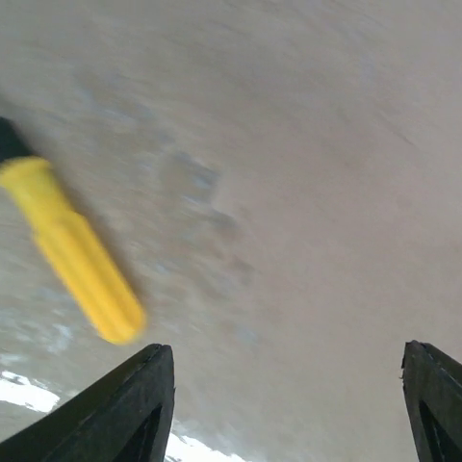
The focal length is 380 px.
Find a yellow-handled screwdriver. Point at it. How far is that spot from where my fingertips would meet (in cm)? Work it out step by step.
Where the fingertips would meet: pixel (289, 365), depth ≈ 9.5 cm
Yellow-handled screwdriver: pixel (64, 235), depth ≈ 14.3 cm
Forward = object depth - fingertip depth = 14.3 - 9.5 = 4.8 cm
Right of the fingertips ≈ -8.6 cm
Down from the fingertips ≈ -3.3 cm
Distance = √(forward² + right² + down²) = √(4.8² + (-8.6)² + (-3.3)²) = 10.4 cm
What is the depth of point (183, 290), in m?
0.175
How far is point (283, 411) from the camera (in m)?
0.196
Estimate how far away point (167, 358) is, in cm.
9.2
